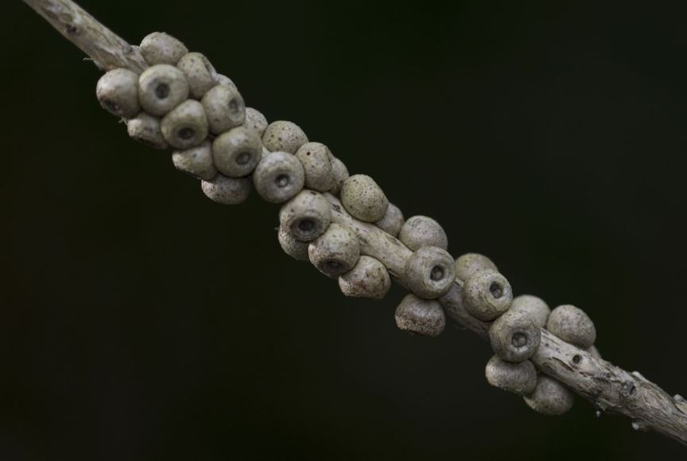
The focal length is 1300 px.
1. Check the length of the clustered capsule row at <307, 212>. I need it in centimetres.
5.0 cm
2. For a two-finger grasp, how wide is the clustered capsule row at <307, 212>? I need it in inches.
0.4 in
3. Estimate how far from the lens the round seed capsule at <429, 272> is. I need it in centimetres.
11.9 cm
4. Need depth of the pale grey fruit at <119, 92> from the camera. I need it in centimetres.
11.2 cm
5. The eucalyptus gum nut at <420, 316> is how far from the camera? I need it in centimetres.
12.1 cm
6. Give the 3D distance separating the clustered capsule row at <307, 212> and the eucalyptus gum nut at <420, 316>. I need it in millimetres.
15 mm
